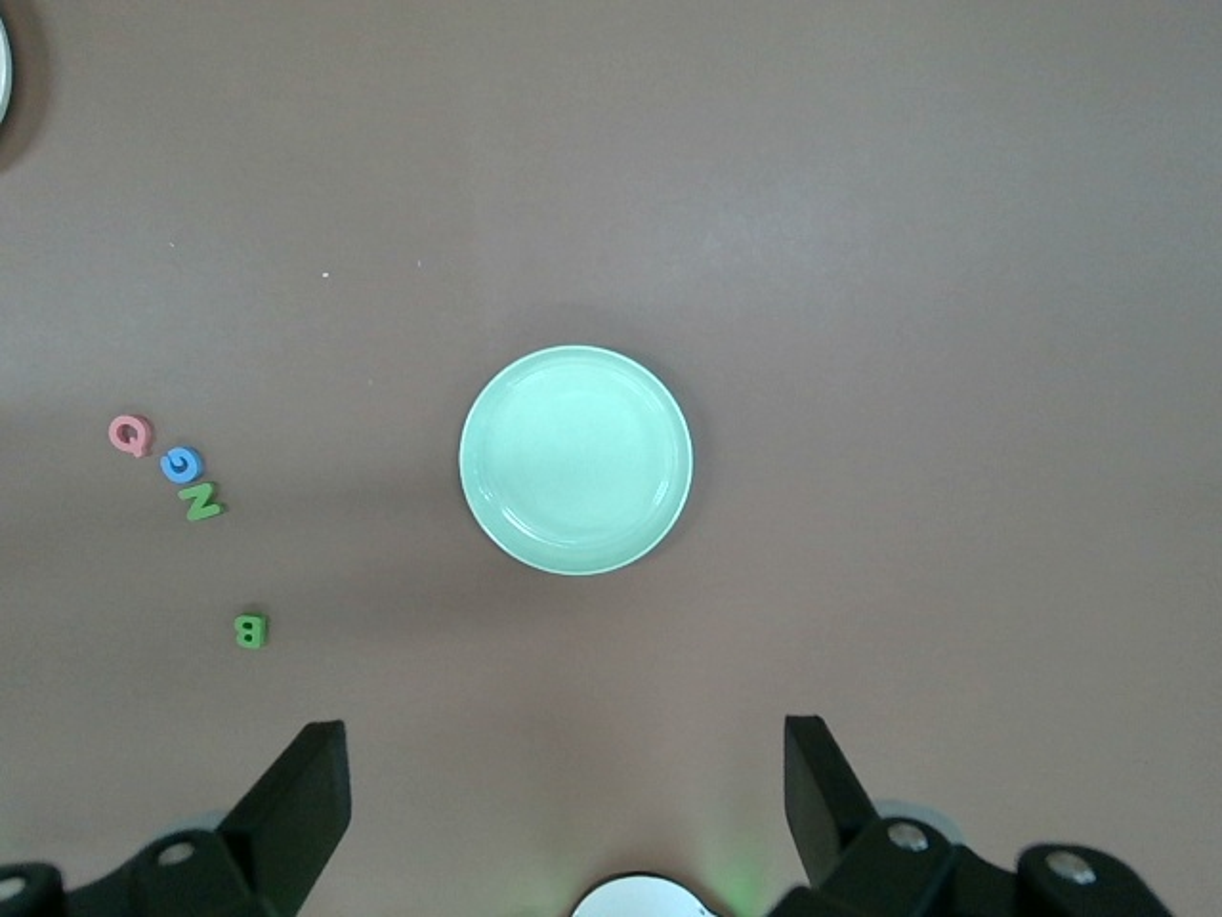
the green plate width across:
0.20 meters
